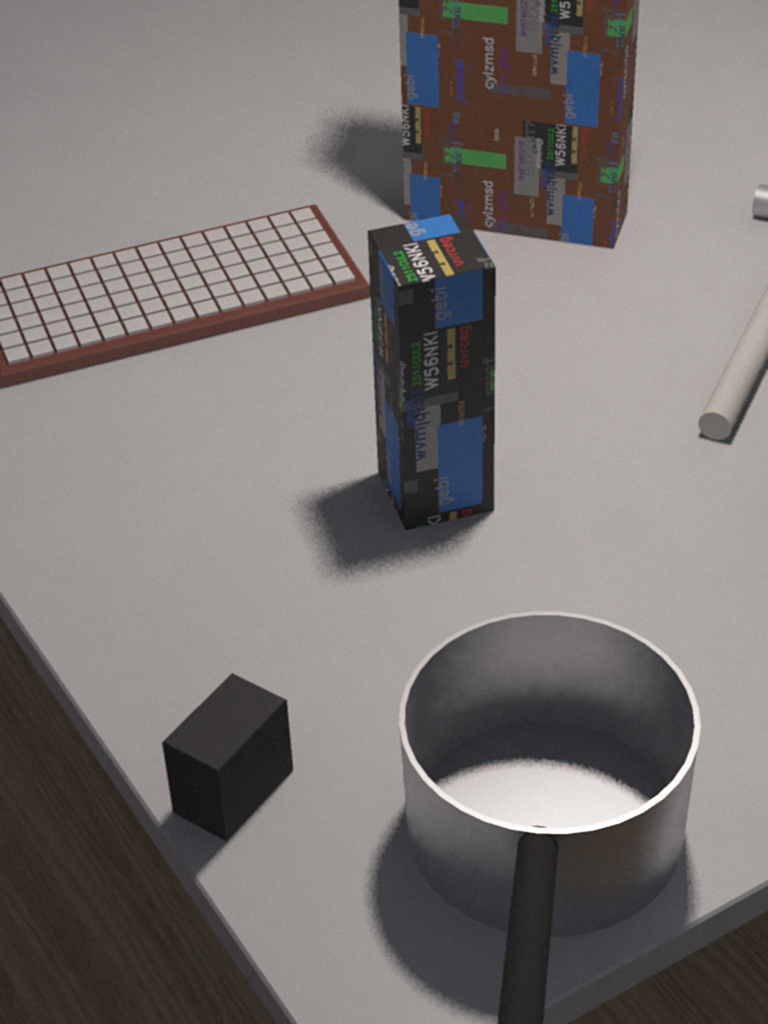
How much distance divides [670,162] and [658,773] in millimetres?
707

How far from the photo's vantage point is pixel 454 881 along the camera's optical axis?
1140 millimetres

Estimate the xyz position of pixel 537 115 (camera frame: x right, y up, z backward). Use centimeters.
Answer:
(12.2, 31.4, -159.2)

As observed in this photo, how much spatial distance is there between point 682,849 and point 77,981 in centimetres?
122.8

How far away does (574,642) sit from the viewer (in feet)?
3.974

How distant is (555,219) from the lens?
165.1cm

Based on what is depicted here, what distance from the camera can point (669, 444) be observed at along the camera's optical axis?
1.464m

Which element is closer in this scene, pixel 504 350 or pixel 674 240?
pixel 504 350

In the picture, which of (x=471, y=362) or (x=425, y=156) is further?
(x=425, y=156)

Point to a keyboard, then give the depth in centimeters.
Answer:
[172, 293], 159.8 centimeters

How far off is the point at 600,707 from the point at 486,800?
9.3 centimetres

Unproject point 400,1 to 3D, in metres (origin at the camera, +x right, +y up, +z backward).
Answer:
(0.013, 0.397, -1.562)

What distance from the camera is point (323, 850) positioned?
1.192 metres

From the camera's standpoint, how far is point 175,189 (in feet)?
5.720

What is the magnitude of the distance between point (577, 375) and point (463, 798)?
0.431 metres

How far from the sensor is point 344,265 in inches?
63.73

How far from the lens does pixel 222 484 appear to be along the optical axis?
4.744 ft
